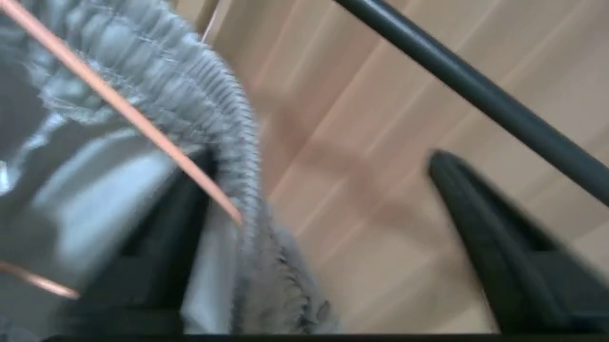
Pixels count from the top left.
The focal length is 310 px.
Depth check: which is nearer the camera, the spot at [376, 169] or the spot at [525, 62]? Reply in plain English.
Looking at the spot at [376, 169] and the spot at [525, 62], what sits nearer the lens is the spot at [525, 62].
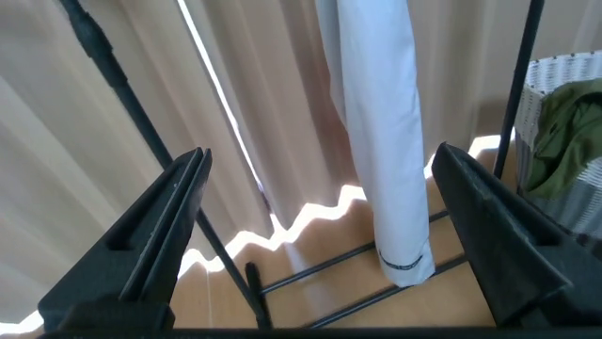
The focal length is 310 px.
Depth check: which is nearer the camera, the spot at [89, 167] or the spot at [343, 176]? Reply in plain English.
Looking at the spot at [89, 167] and the spot at [343, 176], what sits nearer the lens is the spot at [89, 167].
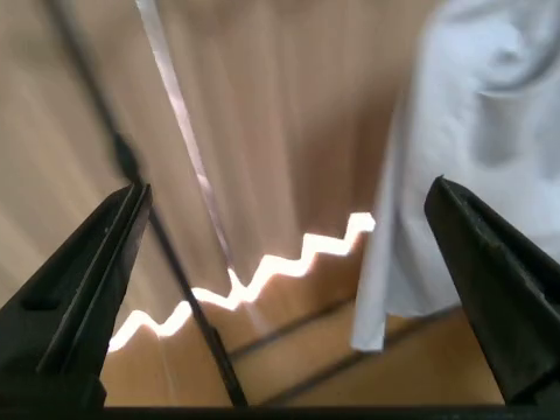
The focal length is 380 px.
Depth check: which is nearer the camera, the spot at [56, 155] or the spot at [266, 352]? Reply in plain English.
Looking at the spot at [56, 155] and the spot at [266, 352], what sits nearer the lens is the spot at [56, 155].
